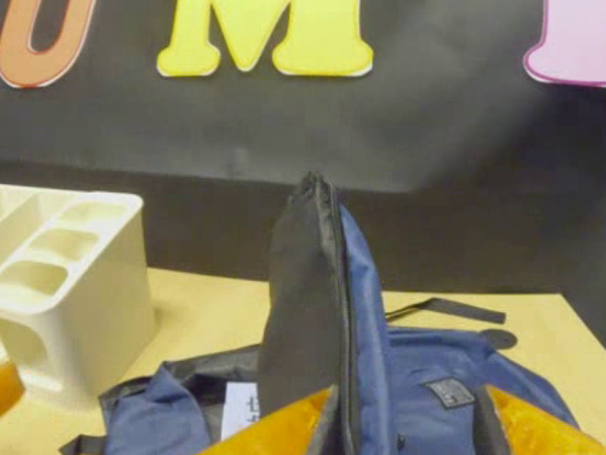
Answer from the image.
### Work out whether the point at column 163, row 377 or the point at column 121, row 268 is the more distant one.
the point at column 121, row 268

### For this image, is the camera closer to the point at column 454, row 33 or not, when compared with the point at column 70, row 271? (Y/N)
N

### Between the point at column 277, row 211 and the point at column 583, row 400, which is further from where the shot was taken?
the point at column 277, row 211

### If you measured straight from the point at column 277, row 211 to the point at column 538, row 325 with a ruler, what would you get? Report lengths in inches. A rough figure will do.
16 inches

### Depth reading at the point at column 538, row 325? Report lengths in inches. A rough figure will do.
23 inches

